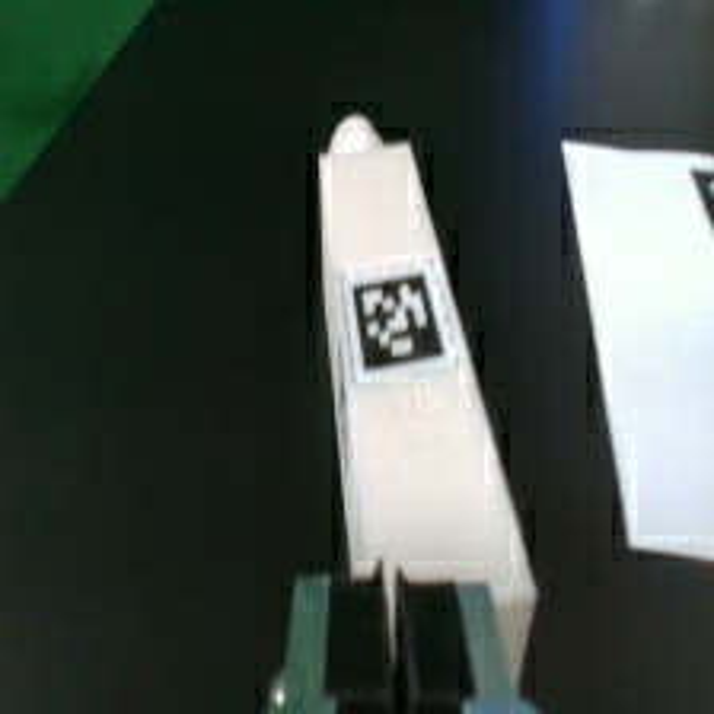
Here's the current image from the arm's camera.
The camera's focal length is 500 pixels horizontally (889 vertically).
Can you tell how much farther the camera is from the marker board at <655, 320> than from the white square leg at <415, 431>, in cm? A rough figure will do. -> About 6 cm.
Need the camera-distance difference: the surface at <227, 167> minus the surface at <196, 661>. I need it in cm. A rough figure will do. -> About 11 cm.
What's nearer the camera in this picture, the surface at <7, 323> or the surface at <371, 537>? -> The surface at <371, 537>.
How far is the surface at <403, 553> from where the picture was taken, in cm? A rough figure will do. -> About 10 cm.
